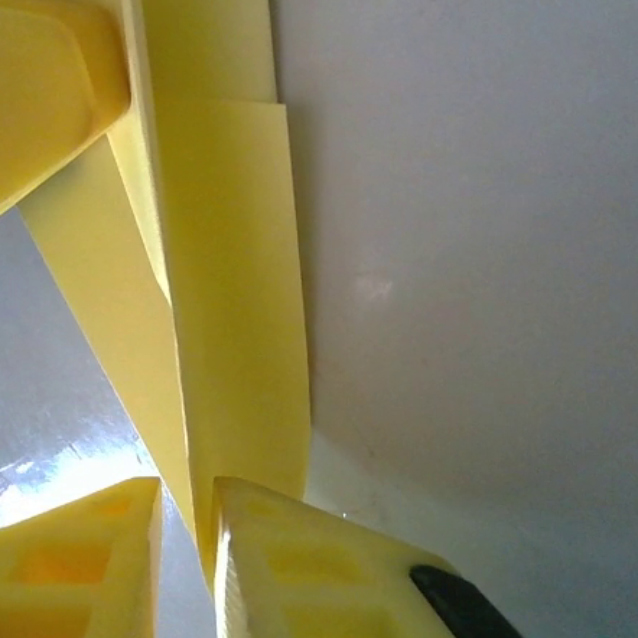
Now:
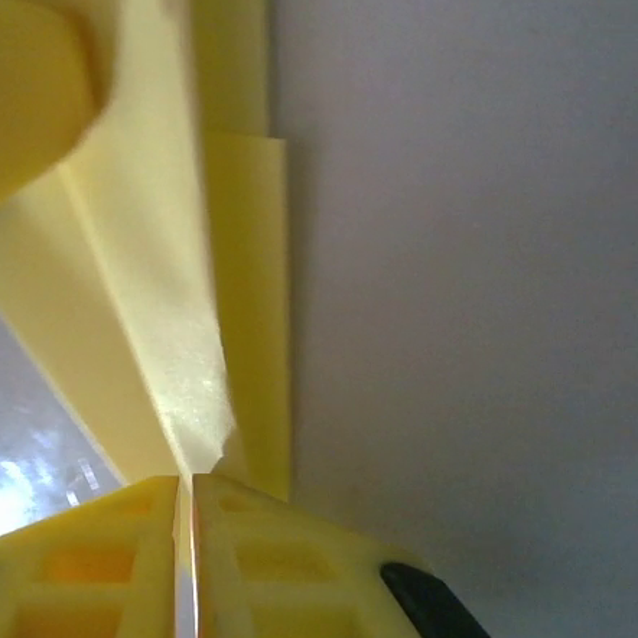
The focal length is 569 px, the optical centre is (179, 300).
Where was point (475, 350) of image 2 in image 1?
[480, 320]
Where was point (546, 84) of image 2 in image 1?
[533, 27]
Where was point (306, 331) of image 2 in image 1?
[321, 300]
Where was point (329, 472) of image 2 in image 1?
[350, 446]
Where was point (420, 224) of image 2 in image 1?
[419, 187]
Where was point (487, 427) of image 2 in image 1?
[496, 405]
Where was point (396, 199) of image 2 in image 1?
[394, 162]
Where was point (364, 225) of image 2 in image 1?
[367, 190]
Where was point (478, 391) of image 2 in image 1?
[485, 366]
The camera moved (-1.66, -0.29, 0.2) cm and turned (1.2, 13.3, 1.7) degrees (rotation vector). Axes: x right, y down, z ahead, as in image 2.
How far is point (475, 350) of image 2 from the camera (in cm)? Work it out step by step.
Same point in image 1: (480, 320)
Lens distortion: small
Without the rotation = (480, 320) rotated by (-1.2, -13.3, -1.7) degrees = (328, 323)
Parallax in x = 328 − 475 = -147 px
Pixels from centre = 328 − 179 = 149 px
Depth = (focal length × move right − pixels from centre × move ahead) ÷ parallax = (569 × (-1.66) − 149 × 0.2) ÷ (-147) = (-944.54 − 29.8) ÷ (-147) = -974.34 ÷ (-147) = 6.6 cm
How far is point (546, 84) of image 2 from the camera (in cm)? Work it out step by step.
Same point in image 1: (533, 27)
Lens distortion: small
Without the rotation = (533, 27) rotated by (-1.2, -13.3, -1.7) degrees = (361, 61)
Parallax in x = 361 − 546 = -185 px
Pixels from centre = 361 − 179 = 182 px
Depth = (focal length × move right − pixels from centre × move ahead) ÷ parallax = (569 × (-1.66) − 182 × 0.2) ÷ (-185) = (-944.54 − 36.4) ÷ (-185) = -980.94 ÷ (-185) = 5.3 cm
